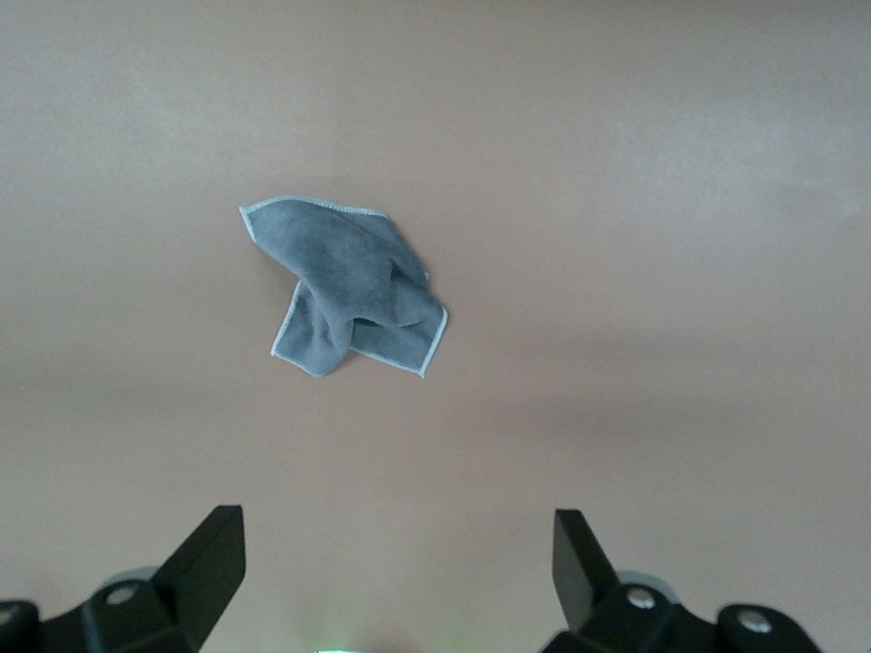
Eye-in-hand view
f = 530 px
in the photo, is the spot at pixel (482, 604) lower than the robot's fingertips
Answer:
yes
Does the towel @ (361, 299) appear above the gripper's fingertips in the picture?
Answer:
yes
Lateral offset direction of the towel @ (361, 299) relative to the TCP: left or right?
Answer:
left
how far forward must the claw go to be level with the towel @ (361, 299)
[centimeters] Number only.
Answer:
35.9
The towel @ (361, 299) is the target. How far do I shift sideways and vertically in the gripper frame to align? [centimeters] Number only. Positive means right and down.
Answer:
-6.1, -4.7
